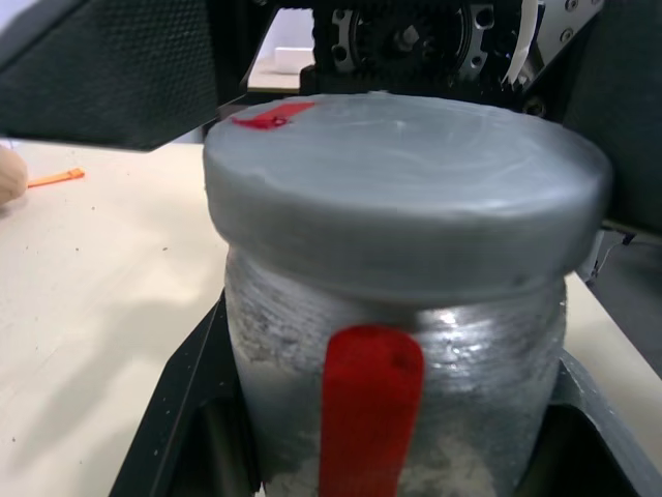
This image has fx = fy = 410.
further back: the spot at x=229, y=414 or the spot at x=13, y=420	the spot at x=13, y=420
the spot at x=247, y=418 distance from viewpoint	6.3 cm
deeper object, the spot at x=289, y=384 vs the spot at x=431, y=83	the spot at x=431, y=83
